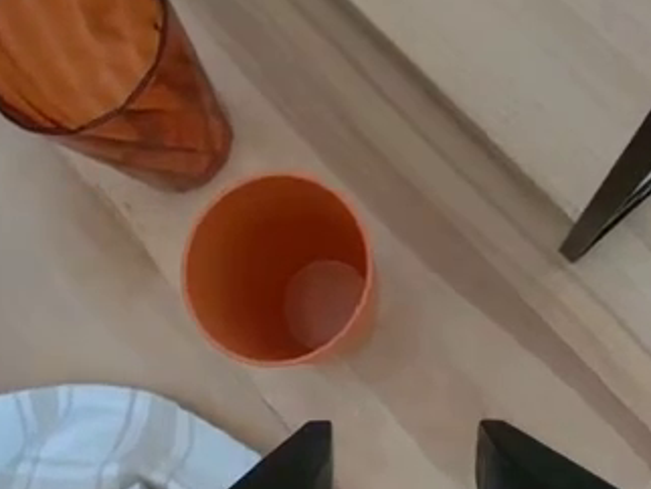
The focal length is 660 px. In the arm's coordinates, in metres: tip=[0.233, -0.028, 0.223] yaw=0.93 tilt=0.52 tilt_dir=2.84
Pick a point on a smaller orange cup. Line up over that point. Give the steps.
Smaller orange cup: at (280, 267)
Where the gripper would land: (459, 429)
Gap right in the picture ≈ -0.090 m
Gap up in the picture ≈ 0.082 m
Picture right, in the arm's axes = (cos(yaw), sin(yaw)) = (cos(0.93), sin(0.93)) = (0.598, 0.802)
Picture up, in the arm's axes = (-sin(yaw), cos(yaw)) = (-0.802, 0.598)
Move = gap right * picture right + gap up * picture up = -0.090 * (0.598, 0.802) + 0.082 * (-0.802, 0.598) = (-0.120, -0.023) m
Goal = tip + move = (0.233, -0.028) + (-0.120, -0.023) = (0.113, -0.051) m
Length of the move = sqrt((-0.120)^2 + (-0.023)^2) = 0.122 m
Lined up to begin with (within 0.02 m)? 0.122 >= 0.02, so no
